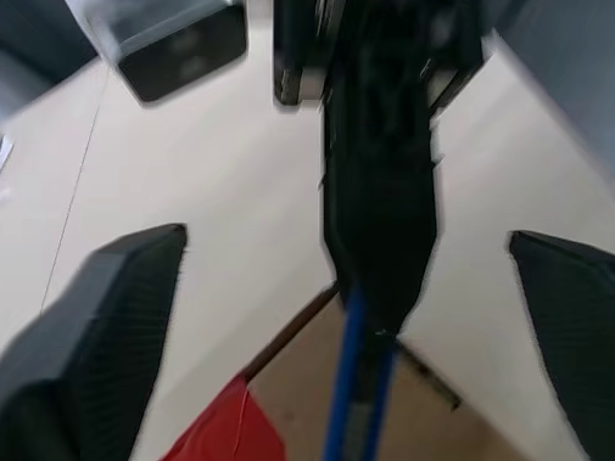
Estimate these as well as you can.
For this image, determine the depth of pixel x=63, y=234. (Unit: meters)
0.498 m.

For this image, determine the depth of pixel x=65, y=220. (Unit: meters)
0.509 m.

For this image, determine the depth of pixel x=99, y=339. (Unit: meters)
0.062 m.

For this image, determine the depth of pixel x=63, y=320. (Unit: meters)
0.063 m.

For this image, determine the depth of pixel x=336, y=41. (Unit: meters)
0.128 m.

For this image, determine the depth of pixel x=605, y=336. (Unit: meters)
0.071 m.

